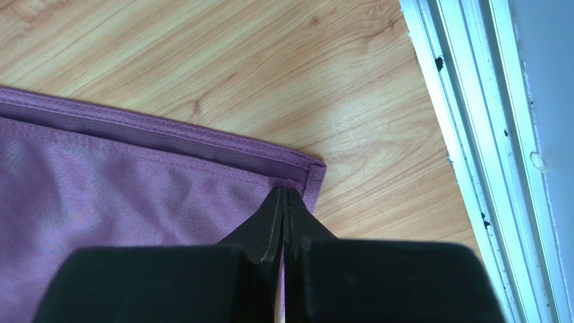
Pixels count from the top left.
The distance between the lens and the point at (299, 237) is 8.3 cm.
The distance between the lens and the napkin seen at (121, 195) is 15.8 cm.
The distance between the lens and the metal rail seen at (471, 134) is 16.9 cm.
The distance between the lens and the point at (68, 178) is 15.4 cm.
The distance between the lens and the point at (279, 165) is 15.1 cm.
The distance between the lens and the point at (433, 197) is 15.9 cm.
